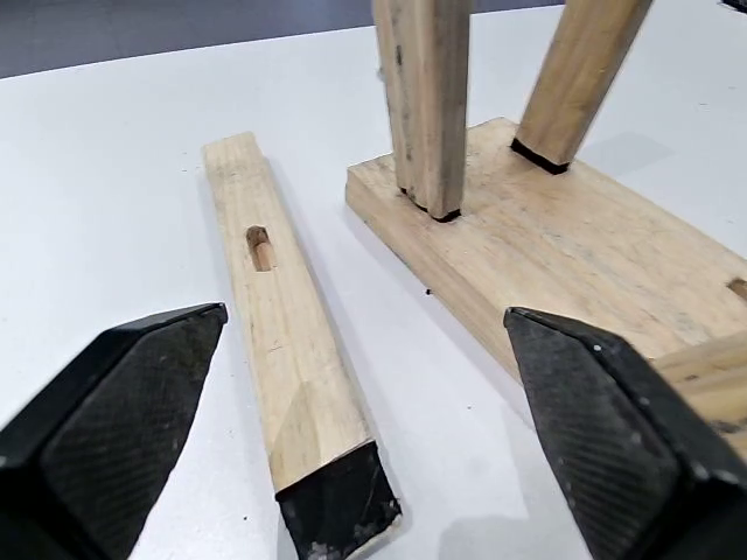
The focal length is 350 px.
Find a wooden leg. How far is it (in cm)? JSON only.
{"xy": [598, 29], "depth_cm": 16.4}
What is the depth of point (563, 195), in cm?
20.7
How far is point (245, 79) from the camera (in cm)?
32.1
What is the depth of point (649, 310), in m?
0.157
